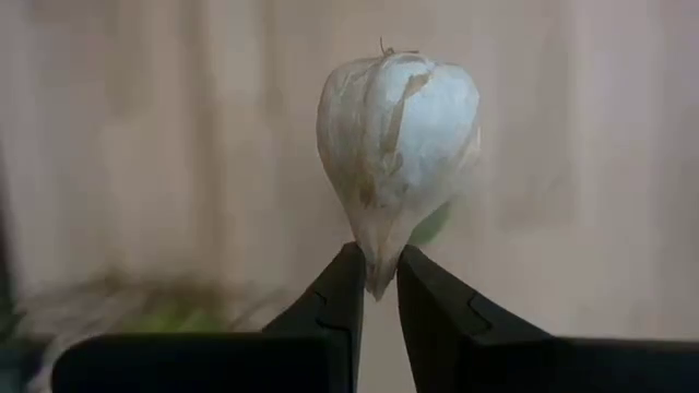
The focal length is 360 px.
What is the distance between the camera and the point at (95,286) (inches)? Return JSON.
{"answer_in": 10.7}
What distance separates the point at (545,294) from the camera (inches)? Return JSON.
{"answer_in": 9.0}
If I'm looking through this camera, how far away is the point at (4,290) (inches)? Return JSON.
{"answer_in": 11.1}
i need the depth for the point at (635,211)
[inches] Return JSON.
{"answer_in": 8.6}
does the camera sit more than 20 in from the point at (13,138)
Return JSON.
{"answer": false}
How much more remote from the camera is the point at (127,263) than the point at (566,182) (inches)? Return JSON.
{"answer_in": 1.8}
